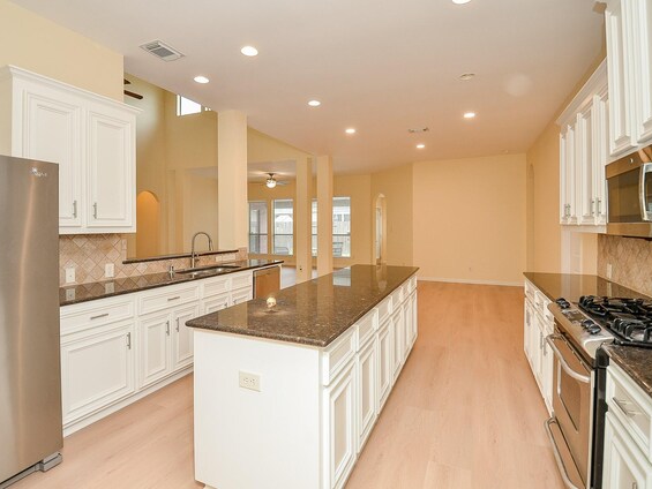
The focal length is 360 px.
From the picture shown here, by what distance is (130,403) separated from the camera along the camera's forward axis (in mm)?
2805

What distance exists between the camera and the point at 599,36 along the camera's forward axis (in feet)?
9.65

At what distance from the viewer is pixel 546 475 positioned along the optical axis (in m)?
1.96

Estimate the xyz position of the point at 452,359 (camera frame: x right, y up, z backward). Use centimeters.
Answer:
(130, -117, -368)

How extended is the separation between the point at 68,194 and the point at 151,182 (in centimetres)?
580

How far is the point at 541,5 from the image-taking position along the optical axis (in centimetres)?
255

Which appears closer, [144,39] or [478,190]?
[144,39]

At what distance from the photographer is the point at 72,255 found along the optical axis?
286 centimetres

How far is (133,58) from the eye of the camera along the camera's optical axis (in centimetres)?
339

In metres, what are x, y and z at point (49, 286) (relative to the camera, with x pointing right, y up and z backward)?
(-1.54, -0.23, -2.04)

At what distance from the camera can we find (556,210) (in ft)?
15.5

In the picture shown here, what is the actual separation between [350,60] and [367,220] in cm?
757

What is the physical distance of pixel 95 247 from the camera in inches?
119

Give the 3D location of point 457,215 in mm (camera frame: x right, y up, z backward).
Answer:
(3085, 691, -8422)

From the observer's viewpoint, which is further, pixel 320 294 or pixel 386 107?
pixel 386 107

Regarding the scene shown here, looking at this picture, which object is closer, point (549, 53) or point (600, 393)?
point (600, 393)

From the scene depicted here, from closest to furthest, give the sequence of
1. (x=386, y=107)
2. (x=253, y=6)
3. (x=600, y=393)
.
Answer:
(x=600, y=393) → (x=253, y=6) → (x=386, y=107)

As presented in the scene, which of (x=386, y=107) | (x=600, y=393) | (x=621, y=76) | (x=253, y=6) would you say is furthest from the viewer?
(x=386, y=107)

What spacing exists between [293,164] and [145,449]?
6.73 meters

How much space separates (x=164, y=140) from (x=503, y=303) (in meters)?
7.76

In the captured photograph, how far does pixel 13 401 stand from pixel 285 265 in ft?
33.0

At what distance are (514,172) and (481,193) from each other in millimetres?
770

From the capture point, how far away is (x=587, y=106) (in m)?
2.62
